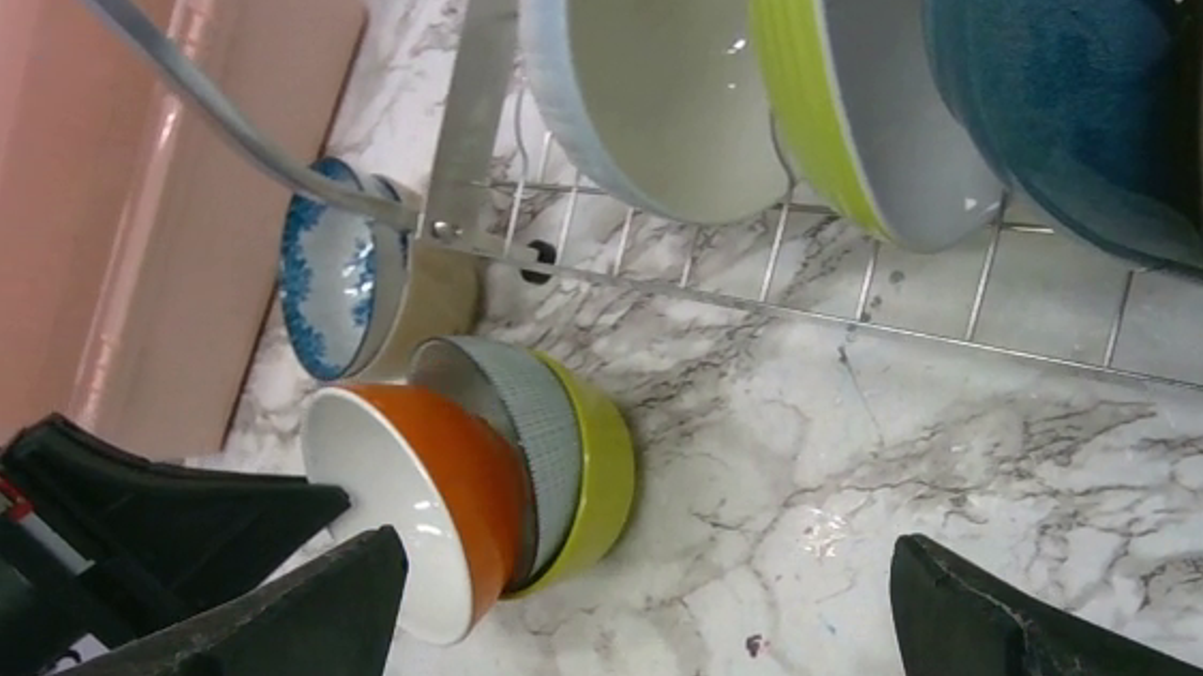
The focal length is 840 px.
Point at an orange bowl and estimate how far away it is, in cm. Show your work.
Position in the image: (422, 469)
Opposite edges: (347, 385), (497, 593)
Span in pixels = sqrt((497 - 347)^2 + (593 - 385)^2) = 256 px
Physical span ≈ 9.9 cm
Distance = focal length * physical span / span in pixels = 840 * 9.9 / 256 = 32.5 cm
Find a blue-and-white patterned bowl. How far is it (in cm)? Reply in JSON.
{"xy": [341, 264], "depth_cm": 49.8}
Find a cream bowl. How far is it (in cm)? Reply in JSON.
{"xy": [641, 71], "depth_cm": 25.2}
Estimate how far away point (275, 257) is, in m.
0.662
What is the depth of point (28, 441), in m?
0.309
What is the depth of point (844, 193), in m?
0.212
